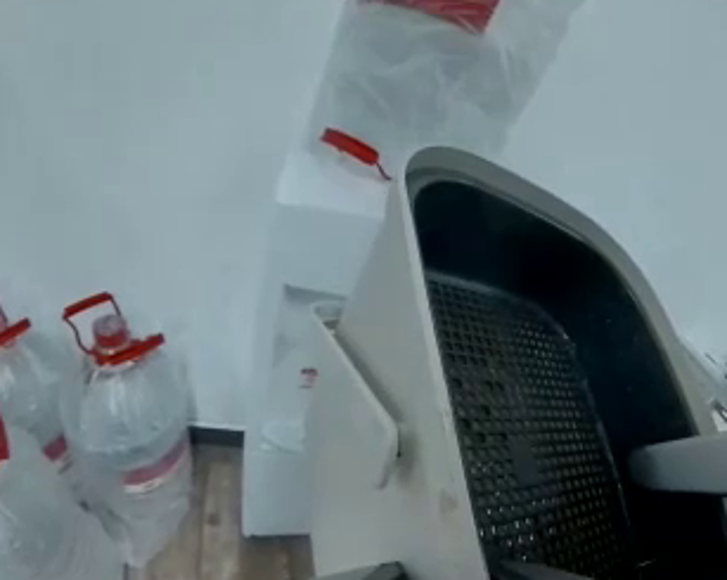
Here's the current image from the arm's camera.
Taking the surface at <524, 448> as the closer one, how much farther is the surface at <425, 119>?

0.247 metres

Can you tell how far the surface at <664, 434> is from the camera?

0.136 metres

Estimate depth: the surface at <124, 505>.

0.676 metres

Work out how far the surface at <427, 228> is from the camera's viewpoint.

0.188 metres

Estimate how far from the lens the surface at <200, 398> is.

0.905 metres

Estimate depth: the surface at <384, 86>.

0.388 metres

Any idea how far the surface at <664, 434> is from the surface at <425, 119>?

0.389 metres

